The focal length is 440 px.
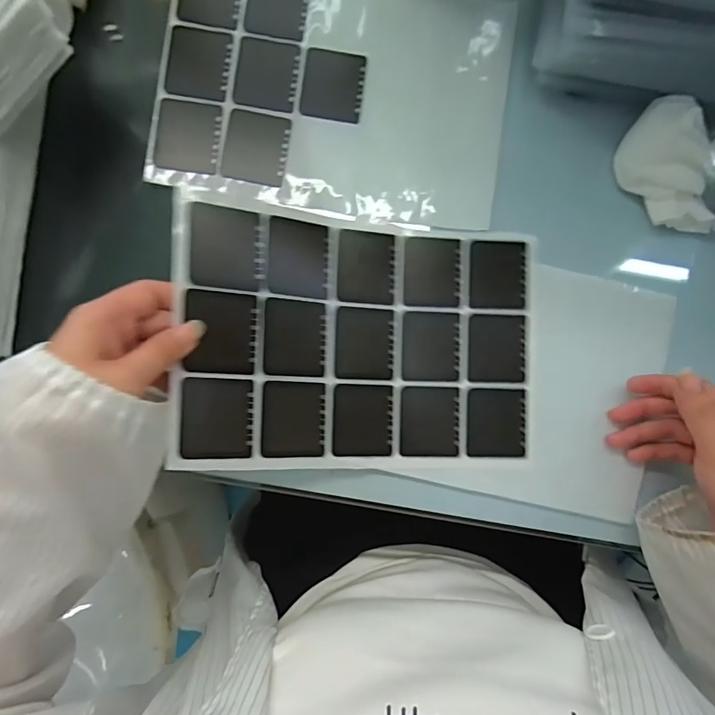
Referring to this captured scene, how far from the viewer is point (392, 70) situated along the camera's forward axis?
382 mm

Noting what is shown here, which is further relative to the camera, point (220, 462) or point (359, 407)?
point (359, 407)

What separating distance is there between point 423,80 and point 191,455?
346 millimetres

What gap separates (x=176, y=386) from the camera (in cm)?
30.1

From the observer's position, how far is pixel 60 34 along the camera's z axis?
0.317m

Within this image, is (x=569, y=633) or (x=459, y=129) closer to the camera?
(x=569, y=633)

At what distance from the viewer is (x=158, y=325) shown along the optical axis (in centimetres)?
29.5

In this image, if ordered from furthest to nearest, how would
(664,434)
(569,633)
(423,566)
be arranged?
(423,566)
(664,434)
(569,633)

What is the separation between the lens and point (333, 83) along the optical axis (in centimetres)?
37.7

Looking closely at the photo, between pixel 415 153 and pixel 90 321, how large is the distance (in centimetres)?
27.2

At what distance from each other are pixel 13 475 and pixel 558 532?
0.353 meters

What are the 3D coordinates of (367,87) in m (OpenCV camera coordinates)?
(0.009, -0.214, 0.378)

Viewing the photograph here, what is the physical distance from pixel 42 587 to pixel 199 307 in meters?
0.187

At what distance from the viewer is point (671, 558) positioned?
28.6cm

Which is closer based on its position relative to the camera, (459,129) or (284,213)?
(284,213)

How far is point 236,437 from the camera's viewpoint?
310 mm

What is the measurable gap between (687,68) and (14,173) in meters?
0.514

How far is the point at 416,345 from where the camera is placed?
0.352 m

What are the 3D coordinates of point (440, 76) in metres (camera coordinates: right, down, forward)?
(0.069, -0.227, 0.384)

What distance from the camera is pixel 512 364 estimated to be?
35.1cm

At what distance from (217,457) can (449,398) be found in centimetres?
17.9

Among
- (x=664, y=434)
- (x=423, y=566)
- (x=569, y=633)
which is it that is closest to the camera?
(x=569, y=633)

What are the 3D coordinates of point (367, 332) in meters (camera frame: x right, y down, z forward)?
(0.008, -0.018, 0.347)
